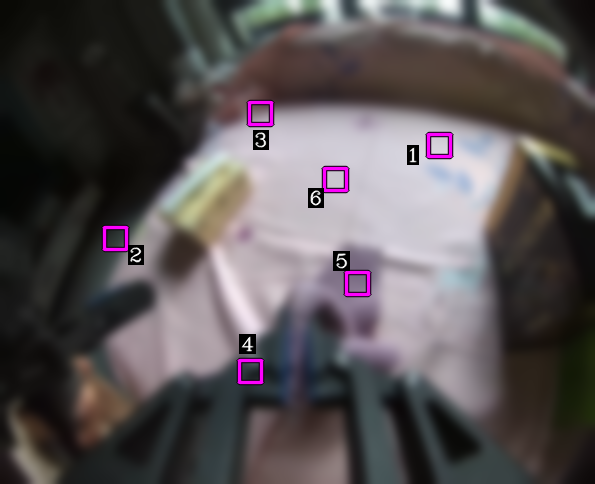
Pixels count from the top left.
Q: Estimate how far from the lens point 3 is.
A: Around 46.5 cm.
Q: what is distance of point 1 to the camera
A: Around 27.8 cm.
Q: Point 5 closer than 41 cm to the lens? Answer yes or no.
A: Yes.
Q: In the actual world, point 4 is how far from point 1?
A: Around 38.0 cm.
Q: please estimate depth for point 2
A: Around 116.6 cm.
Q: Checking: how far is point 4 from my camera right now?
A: Around 7.3 cm.
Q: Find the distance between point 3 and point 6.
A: Around 31.9 cm.
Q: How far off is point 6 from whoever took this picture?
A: Around 29.3 cm.
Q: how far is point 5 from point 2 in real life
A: Around 157.7 cm.
